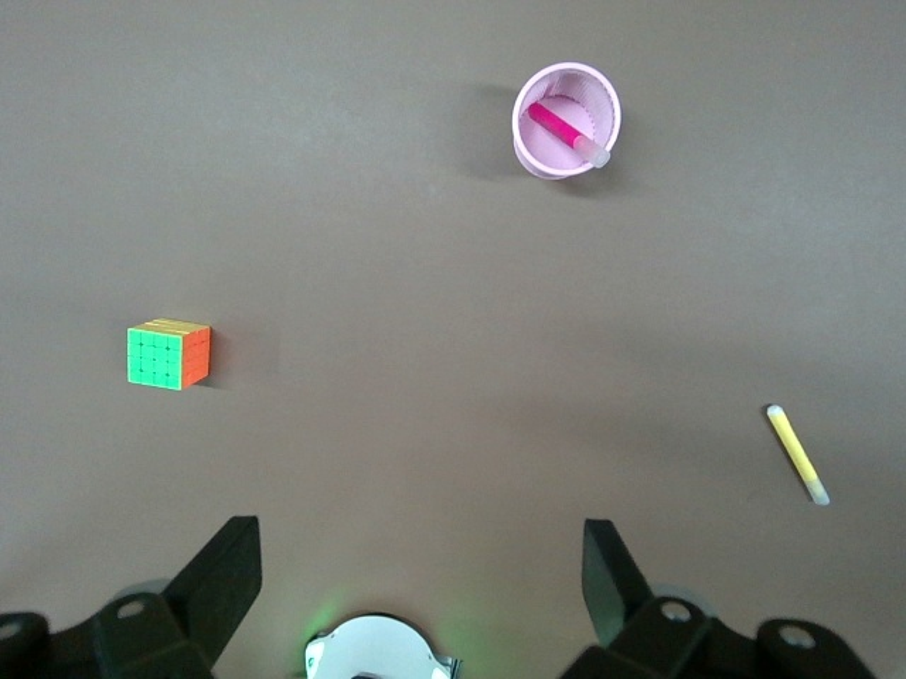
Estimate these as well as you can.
Tell me the gap between the fingertips and the pink marker seen at (589, 152).
approx. 38.8cm

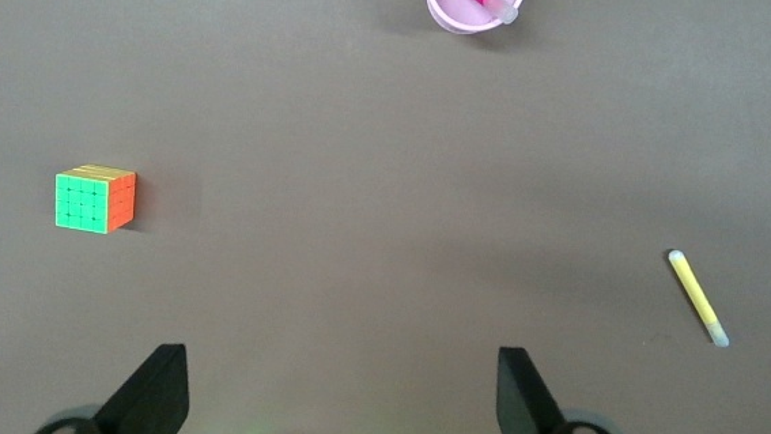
Tell me the gap between the fingertips and the pink marker seen at (501, 10).
approx. 37.9cm

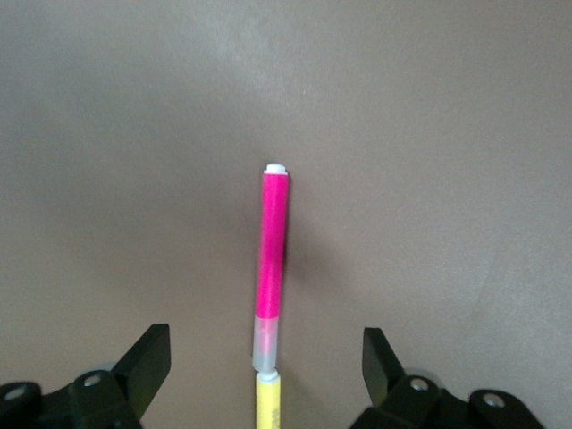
Tell me the gap between the fingertips and the pink marker seen at (274, 179).
approx. 9.8cm

